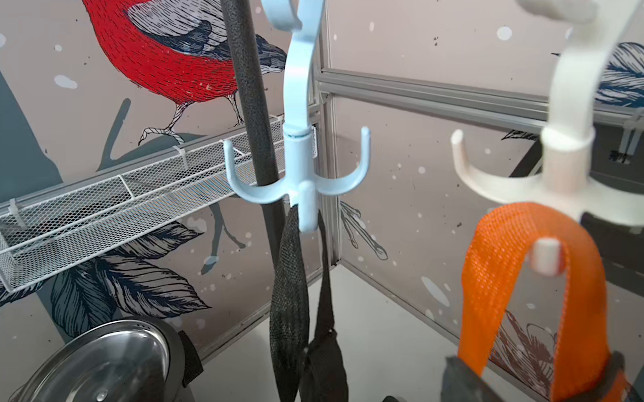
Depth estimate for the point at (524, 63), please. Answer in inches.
About 16.7 in.
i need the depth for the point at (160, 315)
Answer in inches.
It's 24.1 in away.
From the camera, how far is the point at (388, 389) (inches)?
It's 22.6 in away.
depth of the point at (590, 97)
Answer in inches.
I'd say 4.0 in.
